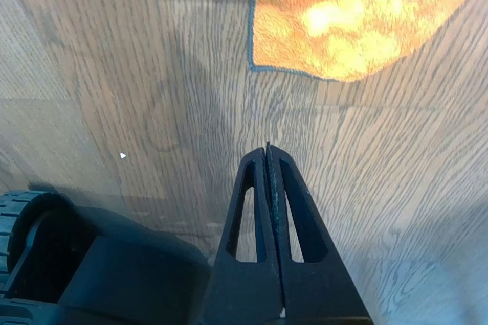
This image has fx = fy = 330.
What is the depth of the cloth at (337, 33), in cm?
25.5
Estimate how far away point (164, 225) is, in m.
0.52
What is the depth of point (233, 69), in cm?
30.1
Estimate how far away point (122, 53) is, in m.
0.30
